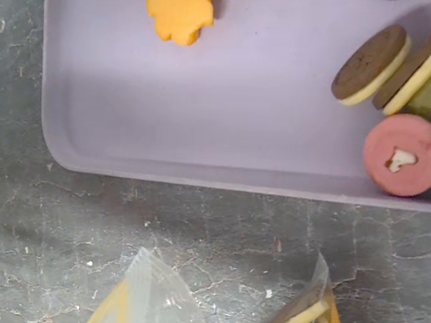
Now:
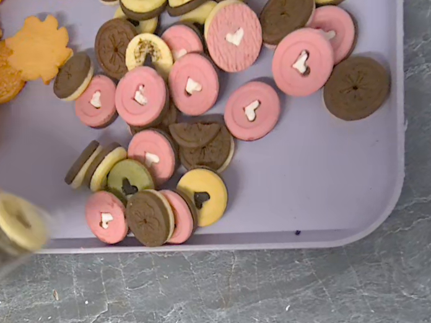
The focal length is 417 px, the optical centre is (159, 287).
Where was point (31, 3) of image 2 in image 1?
out of view
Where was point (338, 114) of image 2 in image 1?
out of view
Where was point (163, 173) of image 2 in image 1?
out of view
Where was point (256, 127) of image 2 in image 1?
out of view
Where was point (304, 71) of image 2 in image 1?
out of view
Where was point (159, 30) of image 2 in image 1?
out of view
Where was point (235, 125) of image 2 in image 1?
out of view
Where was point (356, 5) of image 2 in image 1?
out of view
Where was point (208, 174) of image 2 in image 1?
out of view
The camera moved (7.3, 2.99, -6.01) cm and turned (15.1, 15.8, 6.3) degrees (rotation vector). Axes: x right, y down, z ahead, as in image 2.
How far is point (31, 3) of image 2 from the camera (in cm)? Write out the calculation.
In image 1: out of view, so can't triangulate
Depth by eye ≈ 30.0 cm
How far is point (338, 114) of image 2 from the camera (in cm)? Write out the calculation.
In image 1: out of view, so can't triangulate
Depth by eye ≈ 22.2 cm
